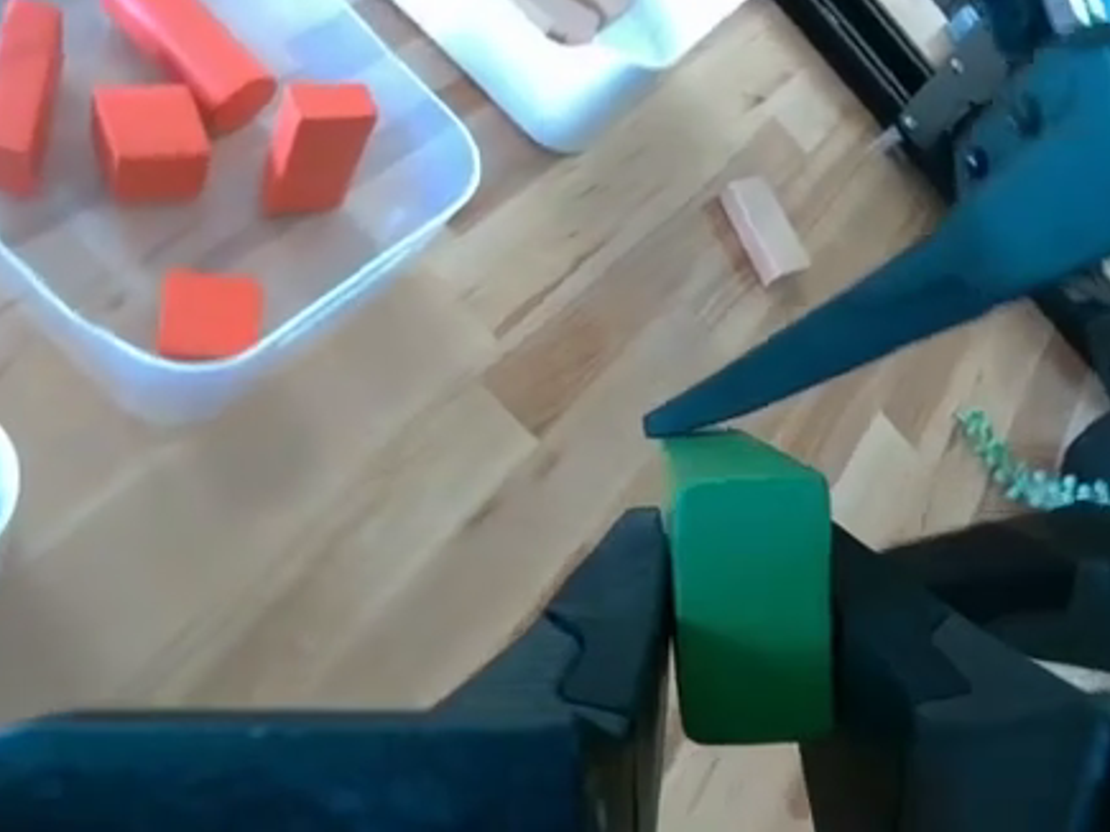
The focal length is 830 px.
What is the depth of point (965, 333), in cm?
55.7
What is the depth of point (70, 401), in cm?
27.9
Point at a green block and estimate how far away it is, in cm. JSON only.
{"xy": [751, 506], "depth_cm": 7.8}
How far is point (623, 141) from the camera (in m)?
0.454
